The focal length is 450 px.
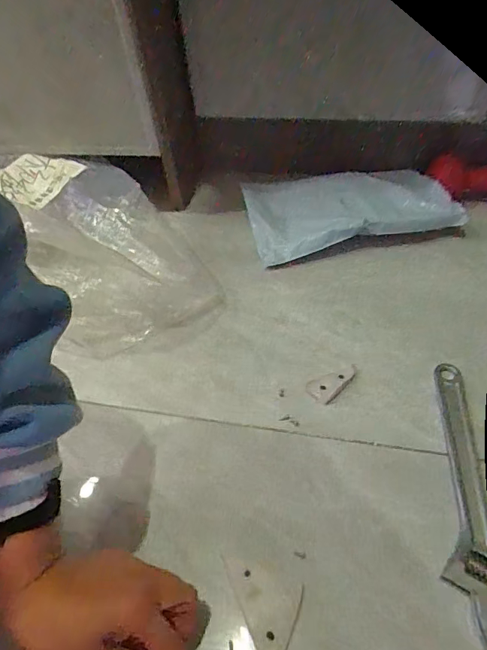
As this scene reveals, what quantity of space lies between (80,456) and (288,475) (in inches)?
8.06

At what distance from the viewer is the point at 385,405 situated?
45.8cm

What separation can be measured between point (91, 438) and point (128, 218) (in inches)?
11.01

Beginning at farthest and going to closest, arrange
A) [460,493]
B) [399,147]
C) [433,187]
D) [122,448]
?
1. [399,147]
2. [433,187]
3. [122,448]
4. [460,493]

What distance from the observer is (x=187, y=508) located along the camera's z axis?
1.327 ft

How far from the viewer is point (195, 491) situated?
0.416 meters

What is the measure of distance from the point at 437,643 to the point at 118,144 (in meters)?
0.683

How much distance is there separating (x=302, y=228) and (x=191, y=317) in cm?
21.4

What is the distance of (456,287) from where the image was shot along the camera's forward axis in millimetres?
574

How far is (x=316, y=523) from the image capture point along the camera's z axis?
389mm

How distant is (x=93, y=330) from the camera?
0.563 metres

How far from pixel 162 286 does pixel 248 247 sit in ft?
0.475

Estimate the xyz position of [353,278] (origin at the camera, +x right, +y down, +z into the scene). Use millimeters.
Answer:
(147, -62, 597)

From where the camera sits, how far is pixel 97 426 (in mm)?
463

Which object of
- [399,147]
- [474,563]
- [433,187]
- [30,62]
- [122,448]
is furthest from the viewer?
[399,147]

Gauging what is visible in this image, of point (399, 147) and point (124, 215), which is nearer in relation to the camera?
point (124, 215)

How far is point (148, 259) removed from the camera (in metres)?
0.562

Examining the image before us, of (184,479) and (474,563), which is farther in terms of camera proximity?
(184,479)

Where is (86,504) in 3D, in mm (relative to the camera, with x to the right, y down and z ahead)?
(-144, 164, 411)

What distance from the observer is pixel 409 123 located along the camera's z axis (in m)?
0.723

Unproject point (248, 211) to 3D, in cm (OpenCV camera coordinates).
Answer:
(0.8, -17.6, 69.9)

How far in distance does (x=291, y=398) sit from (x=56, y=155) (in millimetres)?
525
